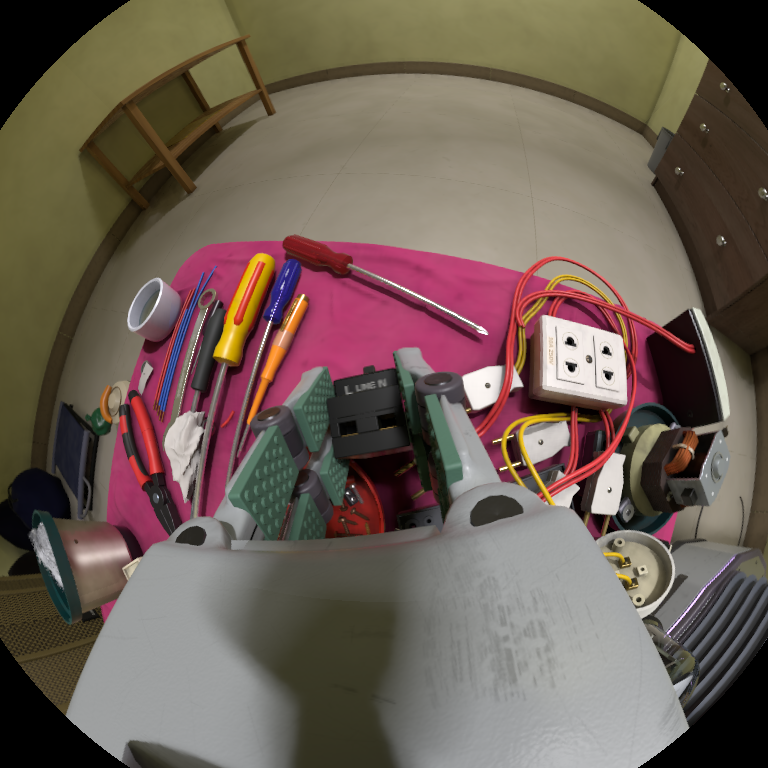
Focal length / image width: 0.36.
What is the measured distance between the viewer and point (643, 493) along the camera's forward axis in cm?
12.0

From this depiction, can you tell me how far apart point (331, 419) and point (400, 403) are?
0.031 metres

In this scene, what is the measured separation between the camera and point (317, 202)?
2.205ft

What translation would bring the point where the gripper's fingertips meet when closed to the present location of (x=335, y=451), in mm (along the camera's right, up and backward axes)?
(-14, -12, 13)

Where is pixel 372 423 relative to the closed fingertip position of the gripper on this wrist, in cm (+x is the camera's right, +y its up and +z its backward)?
(0.2, 0.0, 1.2)

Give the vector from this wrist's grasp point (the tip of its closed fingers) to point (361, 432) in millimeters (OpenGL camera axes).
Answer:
(-3, -4, 12)

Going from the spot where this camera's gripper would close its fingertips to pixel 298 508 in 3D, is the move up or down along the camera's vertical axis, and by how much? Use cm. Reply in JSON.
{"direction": "down", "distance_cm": 2.7}

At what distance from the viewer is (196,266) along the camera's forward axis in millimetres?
263

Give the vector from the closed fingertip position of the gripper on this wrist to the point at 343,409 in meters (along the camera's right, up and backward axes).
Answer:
(-0.011, 0.006, 0.009)

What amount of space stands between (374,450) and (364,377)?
0.040 meters

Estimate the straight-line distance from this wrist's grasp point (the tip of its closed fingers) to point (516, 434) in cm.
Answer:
9.9

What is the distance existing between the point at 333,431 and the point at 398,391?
1.30 inches

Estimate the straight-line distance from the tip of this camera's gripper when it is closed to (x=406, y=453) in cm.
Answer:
6.6

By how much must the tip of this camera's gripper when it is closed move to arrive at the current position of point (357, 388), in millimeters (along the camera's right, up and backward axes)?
(-7, 15, -9)

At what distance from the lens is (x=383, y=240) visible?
59.9 cm

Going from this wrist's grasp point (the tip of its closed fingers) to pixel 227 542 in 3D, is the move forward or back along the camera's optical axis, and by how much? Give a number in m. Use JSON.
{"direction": "back", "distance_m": 0.086}

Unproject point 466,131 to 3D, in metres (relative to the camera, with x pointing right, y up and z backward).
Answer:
(0.321, 0.981, -0.727)

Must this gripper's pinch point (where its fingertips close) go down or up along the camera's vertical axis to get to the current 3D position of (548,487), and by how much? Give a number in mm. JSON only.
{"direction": "down", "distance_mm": 38}

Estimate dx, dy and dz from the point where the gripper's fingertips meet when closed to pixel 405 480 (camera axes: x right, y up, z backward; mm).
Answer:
(21, -48, -50)

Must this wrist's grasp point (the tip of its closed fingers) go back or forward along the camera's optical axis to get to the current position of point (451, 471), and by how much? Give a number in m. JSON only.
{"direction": "back", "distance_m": 0.077}
